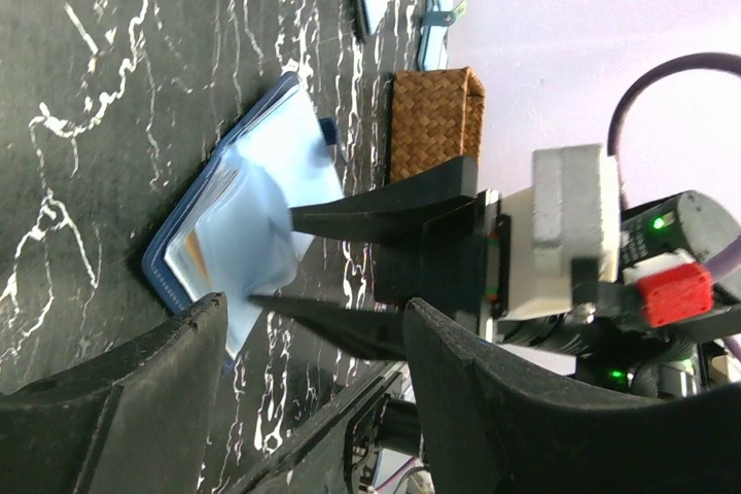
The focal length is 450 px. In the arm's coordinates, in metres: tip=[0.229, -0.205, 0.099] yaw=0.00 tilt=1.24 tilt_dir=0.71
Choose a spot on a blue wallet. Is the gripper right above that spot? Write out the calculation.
Blue wallet: at (226, 247)
Going straight down, the gripper lands at: (120, 274)
Offset right in the image ≈ 0.056 m
Offset up in the image ≈ 0.002 m
Image right, in the arm's axes = (cos(yaw), sin(yaw)) = (cos(0.00), sin(0.00)) = (1.000, 0.000)
Image up, in the arm's axes = (-sin(yaw), cos(yaw)) = (0.000, 1.000)
Move = offset right × image right + offset up × image up = 0.056 × (1.000, 0.000) + 0.002 × (0.000, 1.000) = (0.056, 0.002) m
New position = tip + move = (0.229, -0.205) + (0.056, 0.002) = (0.285, -0.203) m
Distance to move = √(0.056² + 0.002²) = 0.056 m
Lined up (within 0.02 m)? 0.056 ≥ 0.02, so no
